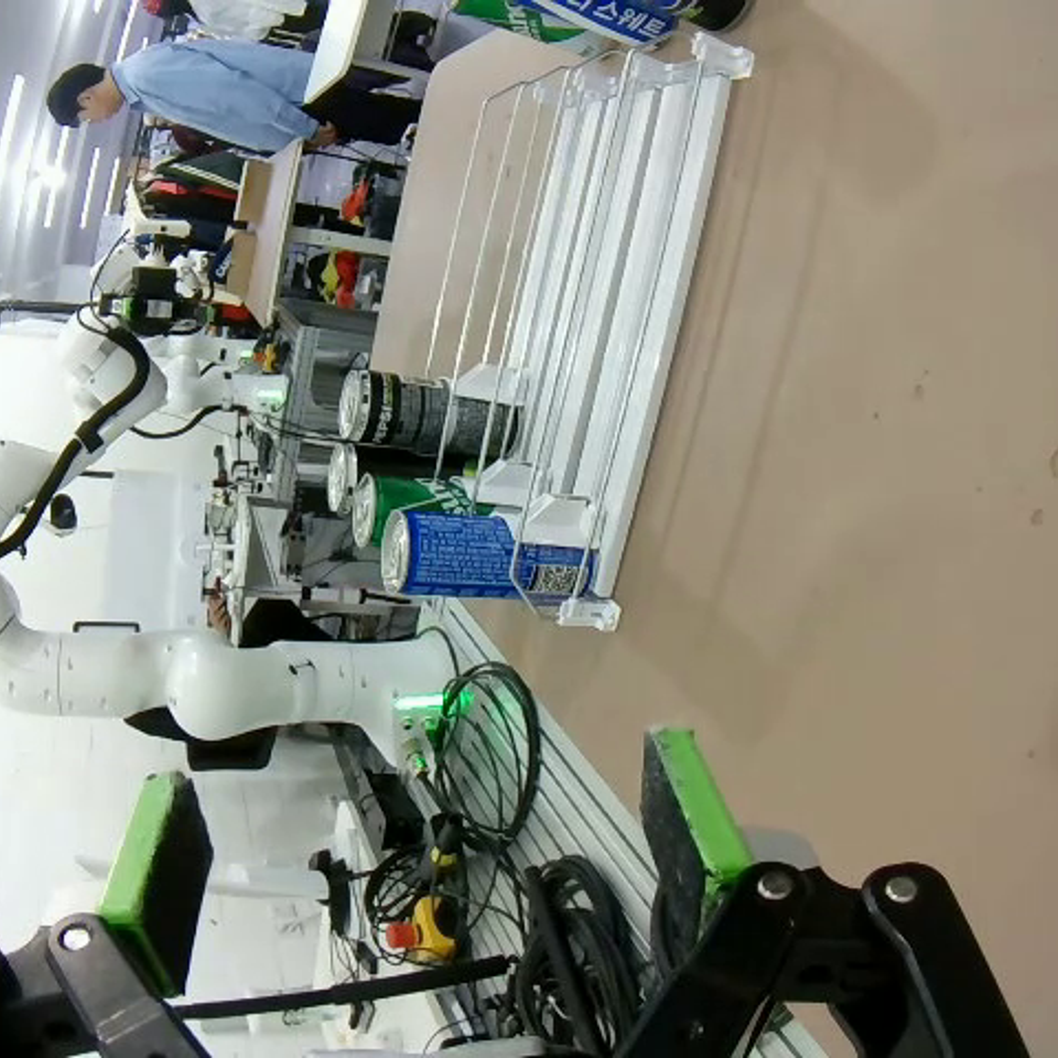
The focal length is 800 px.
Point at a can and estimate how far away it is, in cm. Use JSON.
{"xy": [437, 552], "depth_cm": 47.8}
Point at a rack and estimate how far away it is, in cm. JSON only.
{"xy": [594, 199], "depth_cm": 56.1}
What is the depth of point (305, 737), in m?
4.02
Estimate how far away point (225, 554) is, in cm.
282.4
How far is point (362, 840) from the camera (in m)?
1.28
